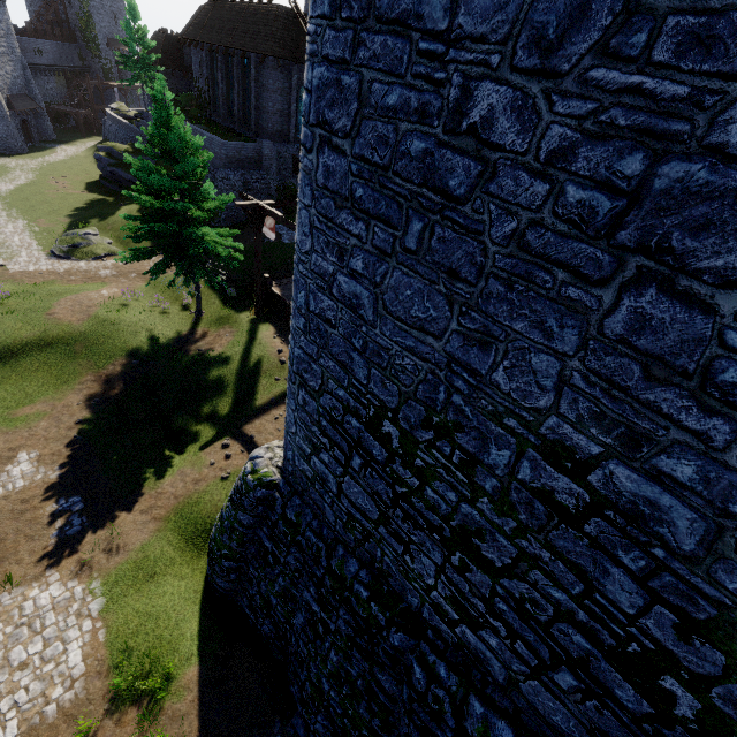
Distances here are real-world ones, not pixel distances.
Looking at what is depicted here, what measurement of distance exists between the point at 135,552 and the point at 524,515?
488 inches

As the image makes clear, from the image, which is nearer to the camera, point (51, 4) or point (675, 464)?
point (675, 464)

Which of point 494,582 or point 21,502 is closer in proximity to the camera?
point 494,582

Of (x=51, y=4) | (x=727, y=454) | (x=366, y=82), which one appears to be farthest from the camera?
(x=51, y=4)

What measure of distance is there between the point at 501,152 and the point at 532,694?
5.95m

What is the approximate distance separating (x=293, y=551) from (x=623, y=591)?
21.2 ft

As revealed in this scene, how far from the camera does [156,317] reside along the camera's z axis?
69.5ft

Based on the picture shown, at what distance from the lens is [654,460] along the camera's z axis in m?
2.71

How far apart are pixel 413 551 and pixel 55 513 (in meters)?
13.0

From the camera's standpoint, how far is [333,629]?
23.9 ft

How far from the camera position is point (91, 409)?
1597cm

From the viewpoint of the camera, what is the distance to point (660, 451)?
105 inches

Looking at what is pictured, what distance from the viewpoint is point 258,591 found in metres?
9.52

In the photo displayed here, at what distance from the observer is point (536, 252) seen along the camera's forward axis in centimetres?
286

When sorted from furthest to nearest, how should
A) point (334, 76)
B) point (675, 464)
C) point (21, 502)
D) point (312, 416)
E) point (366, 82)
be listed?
point (21, 502)
point (312, 416)
point (334, 76)
point (366, 82)
point (675, 464)

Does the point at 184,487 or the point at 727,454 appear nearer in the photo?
the point at 727,454

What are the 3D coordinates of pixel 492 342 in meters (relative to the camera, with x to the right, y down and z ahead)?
(1.14, -0.24, 3.38)

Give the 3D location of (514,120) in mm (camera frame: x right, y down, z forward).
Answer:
(1062, -1809, 2686)

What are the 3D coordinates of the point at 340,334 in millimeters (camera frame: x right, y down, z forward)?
(-387, -466, 5055)

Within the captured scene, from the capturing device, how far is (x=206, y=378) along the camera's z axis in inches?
704

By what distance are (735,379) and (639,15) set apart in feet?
7.13

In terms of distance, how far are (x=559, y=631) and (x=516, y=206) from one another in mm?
4236

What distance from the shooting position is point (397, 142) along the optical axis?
345cm
